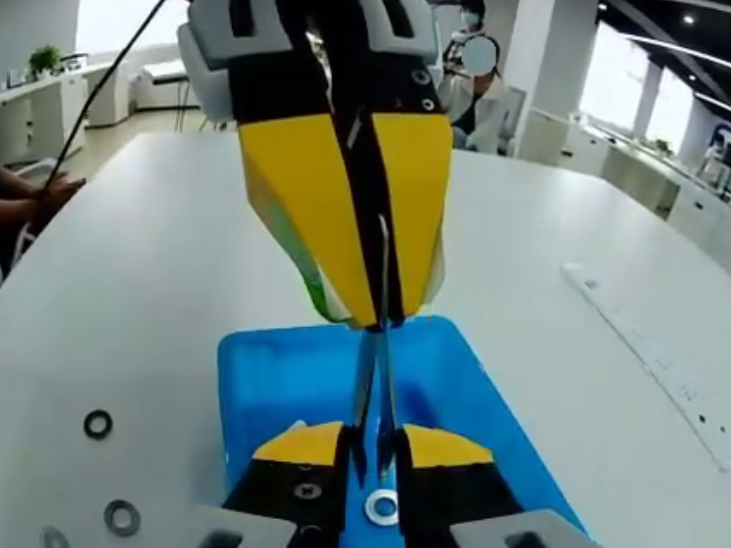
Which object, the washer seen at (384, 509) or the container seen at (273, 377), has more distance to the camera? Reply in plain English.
Of the two, the washer seen at (384, 509) and the container seen at (273, 377), the farther is the container.
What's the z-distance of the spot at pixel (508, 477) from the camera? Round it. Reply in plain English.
Looking through the camera, the spot at pixel (508, 477) is about 14 cm away.
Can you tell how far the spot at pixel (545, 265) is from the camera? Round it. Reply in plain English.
The spot at pixel (545, 265) has a depth from the camera of 38 cm.
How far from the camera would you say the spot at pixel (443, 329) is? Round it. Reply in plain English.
The distance between the lens and the spot at pixel (443, 329) is 19 cm.
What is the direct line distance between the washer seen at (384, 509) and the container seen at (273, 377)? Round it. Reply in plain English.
distance from the washer seen at (384, 509) to the container seen at (273, 377) is roughly 9 cm
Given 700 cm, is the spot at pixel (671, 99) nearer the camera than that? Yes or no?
Yes.
